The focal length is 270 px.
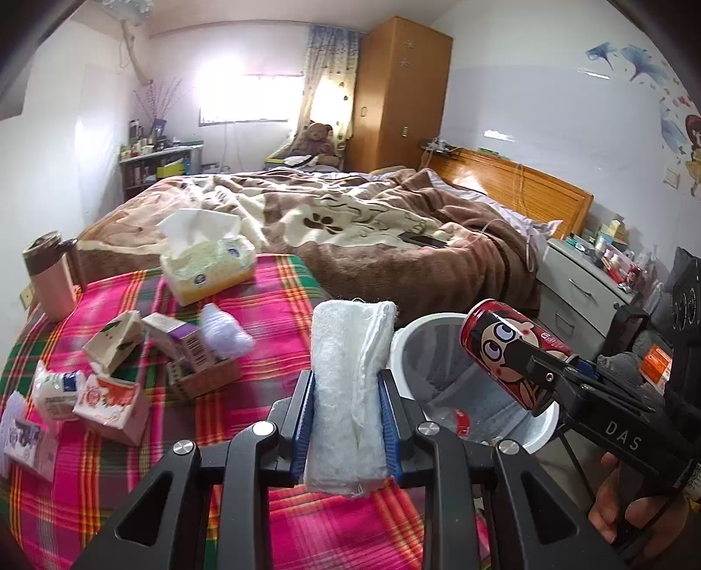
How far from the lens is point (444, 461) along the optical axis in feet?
0.197

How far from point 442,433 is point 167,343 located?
0.793 feet

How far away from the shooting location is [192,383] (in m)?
0.213

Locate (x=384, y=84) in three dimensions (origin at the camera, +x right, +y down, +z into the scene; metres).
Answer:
(0.277, -1.714, 1.528)

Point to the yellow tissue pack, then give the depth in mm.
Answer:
[208,265], 332 mm

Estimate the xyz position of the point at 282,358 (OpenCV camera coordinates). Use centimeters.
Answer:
(-7.1, 5.4, 28.5)

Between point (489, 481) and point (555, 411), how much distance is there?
0.970 ft

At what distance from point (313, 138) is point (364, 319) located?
259.8 cm

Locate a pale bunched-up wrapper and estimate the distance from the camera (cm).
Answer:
[226,331], 20.9 cm

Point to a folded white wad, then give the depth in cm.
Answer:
(348, 395), 10.5 cm

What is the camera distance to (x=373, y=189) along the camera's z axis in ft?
4.163

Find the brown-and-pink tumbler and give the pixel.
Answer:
(48,274)

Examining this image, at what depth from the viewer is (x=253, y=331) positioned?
31.2 cm

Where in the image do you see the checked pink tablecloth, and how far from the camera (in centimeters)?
(272, 307), 35.2 centimeters

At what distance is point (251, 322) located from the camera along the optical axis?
0.324 meters

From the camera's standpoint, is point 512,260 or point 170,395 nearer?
point 170,395

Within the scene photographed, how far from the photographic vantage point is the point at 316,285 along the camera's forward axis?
422 millimetres

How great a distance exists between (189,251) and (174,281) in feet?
0.168

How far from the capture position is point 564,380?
9.7cm

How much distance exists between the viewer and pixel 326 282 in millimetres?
601

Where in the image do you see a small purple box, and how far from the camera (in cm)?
[184,340], 18.3 cm

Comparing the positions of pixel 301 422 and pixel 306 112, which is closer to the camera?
pixel 301 422

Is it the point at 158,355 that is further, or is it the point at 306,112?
the point at 306,112
